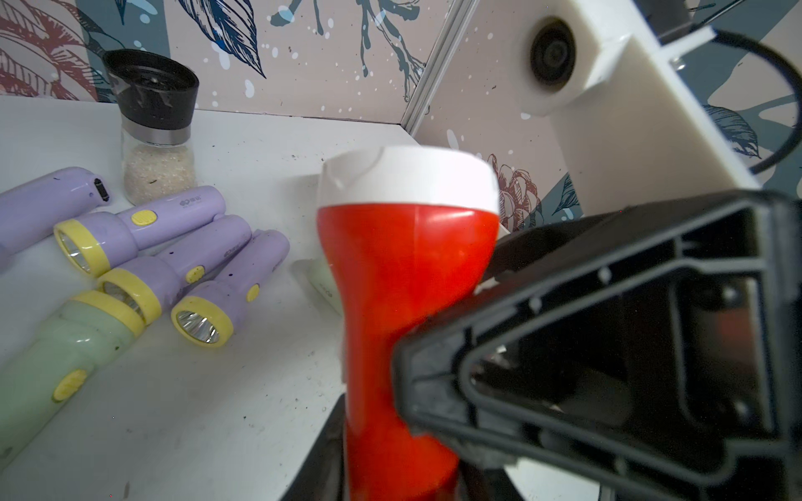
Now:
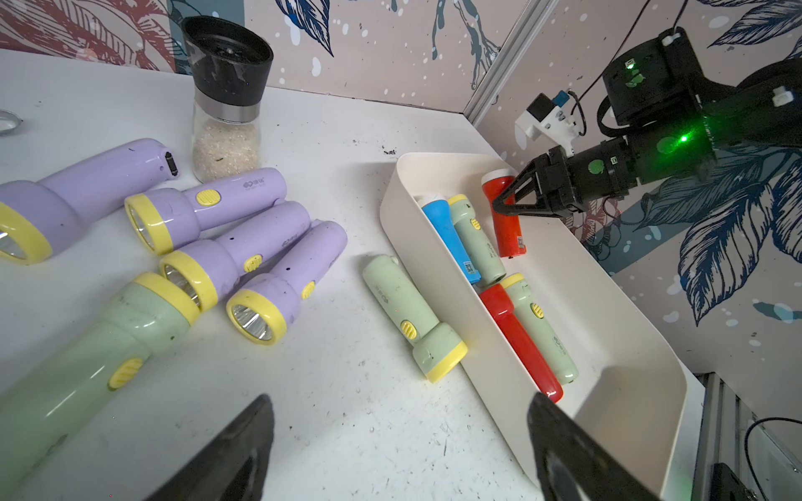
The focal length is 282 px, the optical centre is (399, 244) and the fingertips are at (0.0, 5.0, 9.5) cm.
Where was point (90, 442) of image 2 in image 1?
[39, 455]
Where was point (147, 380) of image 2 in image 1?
[94, 391]
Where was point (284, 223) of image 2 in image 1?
[224, 235]
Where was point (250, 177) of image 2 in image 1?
[186, 196]
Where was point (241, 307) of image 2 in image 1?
[186, 313]
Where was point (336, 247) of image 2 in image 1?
[278, 253]
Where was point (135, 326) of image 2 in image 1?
[77, 340]
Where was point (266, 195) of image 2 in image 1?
[204, 211]
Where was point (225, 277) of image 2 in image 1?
[168, 289]
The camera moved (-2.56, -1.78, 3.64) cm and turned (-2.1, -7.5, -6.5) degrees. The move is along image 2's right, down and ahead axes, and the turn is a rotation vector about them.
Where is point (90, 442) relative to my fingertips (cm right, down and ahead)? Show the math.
Match in image 1: (39, 455)
Lens distortion: small
Without the rotation = (39, 455) rotated by (2.1, 7.5, 6.5) degrees = (112, 379)
Shift in y = 379 - 442 = -63 px
Pixels from centre = 379 - 244 = 135 px
Depth = (focal length × move down - pixels from centre × move ahead) / shift = (282 × (-1.78) - 135 × 3.64) / (-63) = (-501.96 - 491.4) / (-63) = -993.36 / (-63) = 15.8 cm
Right of the camera ≈ -17.4 cm
Down from the camera ≈ 10.4 cm
Offset = (right, down, depth) - fingertips = (-17.4, 10.4, 15.8) - (0.0, 5.0, 9.5) = (-17.4, 5.4, 6.3) cm
Between the fingers? no
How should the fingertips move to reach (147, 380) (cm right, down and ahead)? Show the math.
Match in image 1: (94, 391)
Lens distortion: small
Without the rotation = (94, 391) rotated by (2.1, 7.5, 6.5) degrees = (157, 333)
Shift in y = 333 - 380 = -47 px
Pixels from centre = 333 - 244 = 89 px
Depth = (focal length × move down - pixels from centre × move ahead) / shift = (282 × (-1.78) - 89 × 3.64) / (-47) = (-501.96 - 323.96) / (-47) = -825.92 / (-47) = 17.6 cm
Right of the camera ≈ -15.8 cm
Down from the camera ≈ 8.0 cm
Offset = (right, down, depth) - fingertips = (-15.8, 8.0, 17.6) - (0.0, 5.0, 9.5) = (-15.8, 3.0, 8.1) cm
Between the fingers? no
